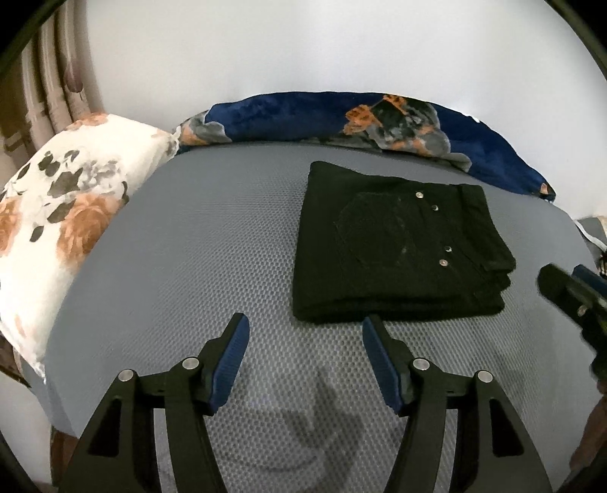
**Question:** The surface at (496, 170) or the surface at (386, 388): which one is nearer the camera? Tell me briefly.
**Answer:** The surface at (386, 388) sits closer.

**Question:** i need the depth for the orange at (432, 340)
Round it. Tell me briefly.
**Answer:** I can't tell, because I don't see any orange.

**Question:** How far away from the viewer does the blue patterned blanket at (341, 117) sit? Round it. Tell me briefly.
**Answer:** Its depth is about 39 centimetres.

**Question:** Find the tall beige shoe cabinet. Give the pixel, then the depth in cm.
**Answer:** I can't find the tall beige shoe cabinet in this picture.

